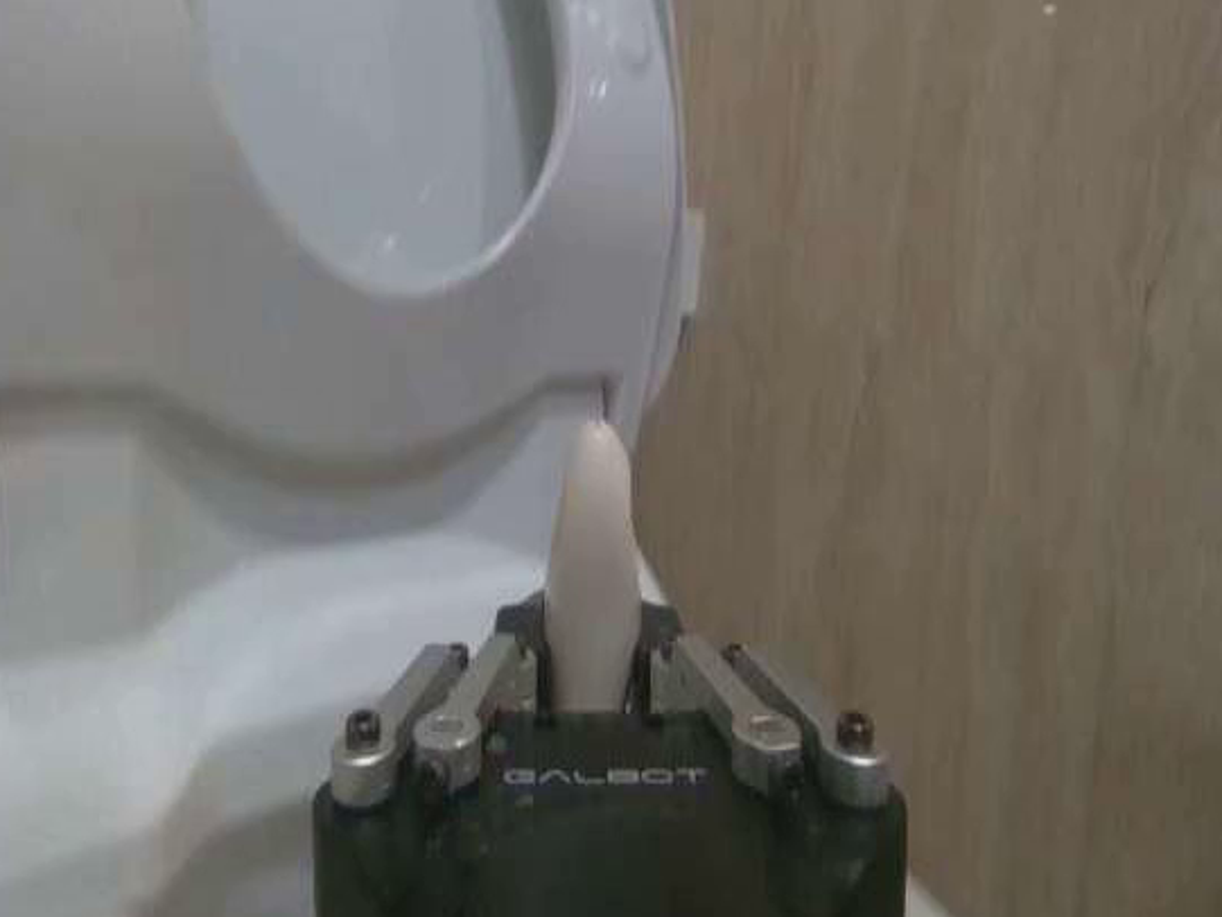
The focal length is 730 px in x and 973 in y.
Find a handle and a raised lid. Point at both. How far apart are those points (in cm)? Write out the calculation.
Handle: pixel (590, 527), depth ≈ 17.1 cm
Raised lid: pixel (348, 50), depth ≈ 40.5 cm
Offset in the image plane ≈ 20.7 cm
Depth offset = 40.5 − 17.1 = 23.4 cm
Total distance = √(offset in the image plane² + depth offset²) = √(20.7² + 23.4²) = 31.2 cm
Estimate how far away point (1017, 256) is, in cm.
57.7
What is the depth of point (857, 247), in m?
0.683
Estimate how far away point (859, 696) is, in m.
0.677
